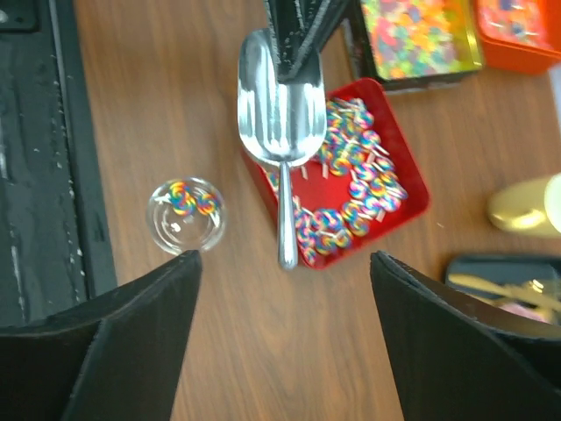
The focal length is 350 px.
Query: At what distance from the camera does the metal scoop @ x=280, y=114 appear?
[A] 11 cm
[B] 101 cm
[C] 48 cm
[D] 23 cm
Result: D
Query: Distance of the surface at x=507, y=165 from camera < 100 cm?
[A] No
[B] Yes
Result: B
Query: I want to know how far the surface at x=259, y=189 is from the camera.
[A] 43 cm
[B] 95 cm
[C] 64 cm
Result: A
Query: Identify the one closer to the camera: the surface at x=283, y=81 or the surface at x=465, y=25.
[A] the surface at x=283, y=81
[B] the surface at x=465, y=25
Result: A
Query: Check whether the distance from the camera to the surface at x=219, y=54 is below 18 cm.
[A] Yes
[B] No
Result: B
